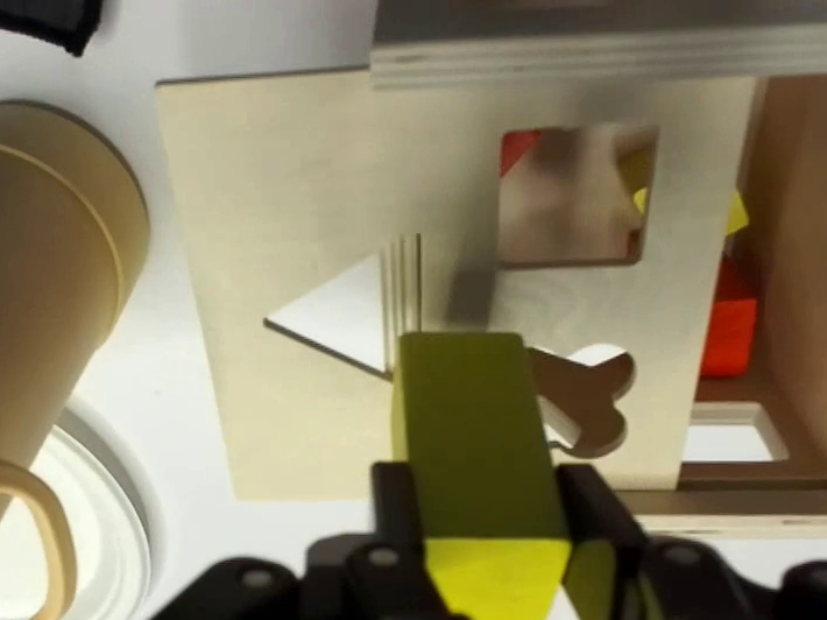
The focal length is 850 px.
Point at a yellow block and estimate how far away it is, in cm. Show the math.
Pixel: (465, 417)
Endpoints: (417, 492), (550, 461)
Span in pixels = √((550 - 417)² + (492 - 461)²) = 137 px
Actual span ≈ 2.6 cm
Depth = focal length × actual span / span in pixels = 850 × 2.6 / 137 = 16.1 cm
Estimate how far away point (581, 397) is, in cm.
23.0
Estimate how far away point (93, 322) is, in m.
0.30
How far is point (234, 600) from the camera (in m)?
0.11
